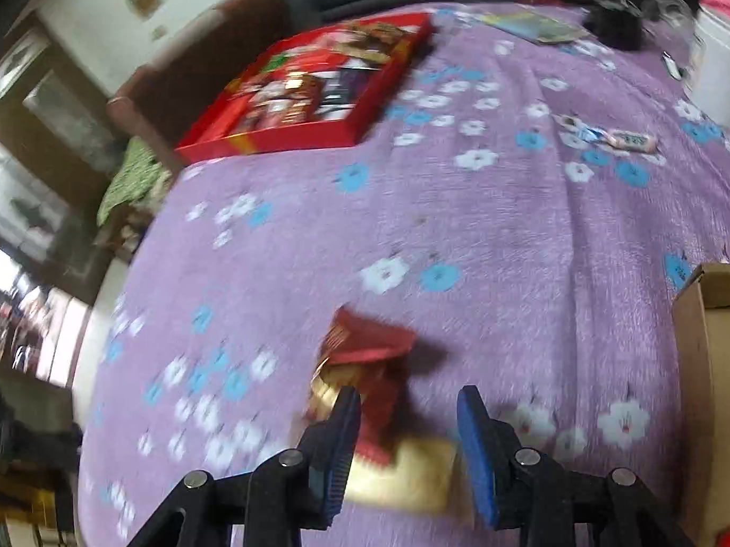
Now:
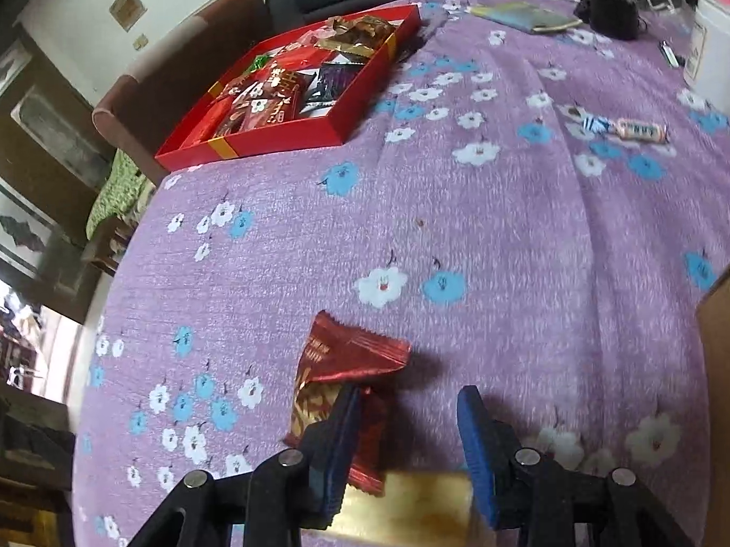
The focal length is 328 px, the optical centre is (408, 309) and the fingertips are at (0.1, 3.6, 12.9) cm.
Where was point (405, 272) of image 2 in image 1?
[406, 263]
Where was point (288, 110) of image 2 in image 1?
[305, 111]
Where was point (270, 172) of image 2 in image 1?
[287, 169]
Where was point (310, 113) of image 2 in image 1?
[325, 114]
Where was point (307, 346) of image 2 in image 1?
[328, 335]
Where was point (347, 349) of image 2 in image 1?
[361, 338]
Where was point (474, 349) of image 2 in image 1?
[462, 332]
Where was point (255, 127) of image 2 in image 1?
[274, 126]
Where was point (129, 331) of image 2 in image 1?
[147, 311]
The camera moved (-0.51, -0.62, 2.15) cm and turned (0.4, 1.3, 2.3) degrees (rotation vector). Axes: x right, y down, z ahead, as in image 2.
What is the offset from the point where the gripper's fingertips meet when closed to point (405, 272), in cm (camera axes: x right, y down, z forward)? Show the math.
Match in image 1: (406, 263)
Lens distortion: small
Without the rotation = (406, 263) rotated by (-0.4, -1.3, -2.3) degrees = (397, 266)
Parallax in x = 397 - 405 = -8 px, too small to triangulate
Estimated depth: about 16.3 cm
Right of the camera = (x - centre x) * depth / focal length = (405 - 408) * 16.3 / 328 = -0.1 cm
Down from the camera = (y - centre y) * depth / focal length = (272 - 309) * 16.3 / 328 = -1.8 cm
Offset = (right, down, depth) - fingertips = (-0.1, -1.8, 16.3) - (0.1, 3.6, 12.9) = (-0.2, -5.4, 3.4) cm
Would closing now pinch that exact spot? no
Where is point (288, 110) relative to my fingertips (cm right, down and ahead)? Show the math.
Match in image 1: (305, 111)
Lens distortion: too large to triangulate
Estimated depth: about 23.2 cm
Right of the camera: about -10.4 cm
Down from the camera: about -17.3 cm
Offset = (right, down, depth) - fingertips = (-10.4, -17.3, 23.2) - (0.1, 3.6, 12.9) = (-10.5, -20.9, 10.3) cm
Would closing now pinch that exact spot? no
